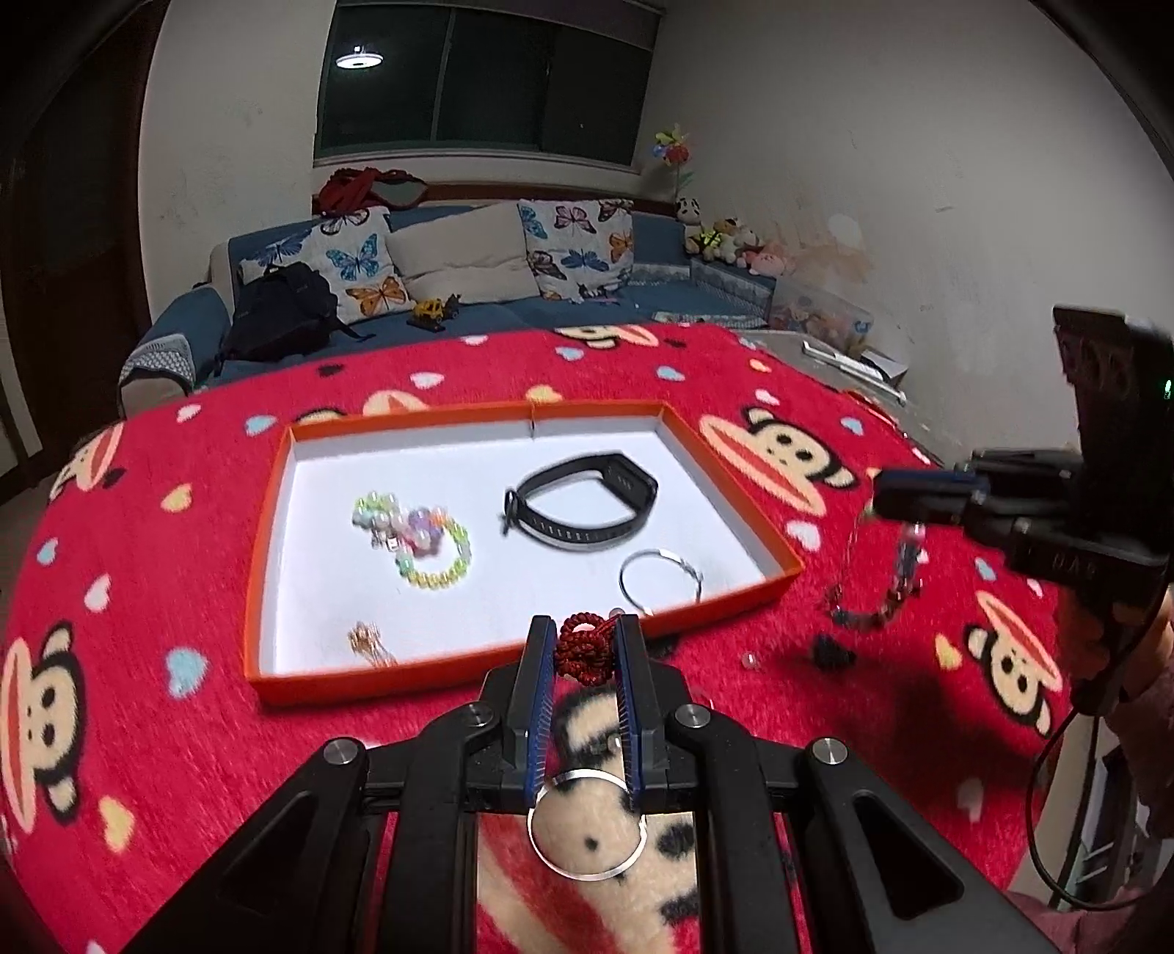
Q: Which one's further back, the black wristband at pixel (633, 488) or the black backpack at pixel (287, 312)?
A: the black backpack
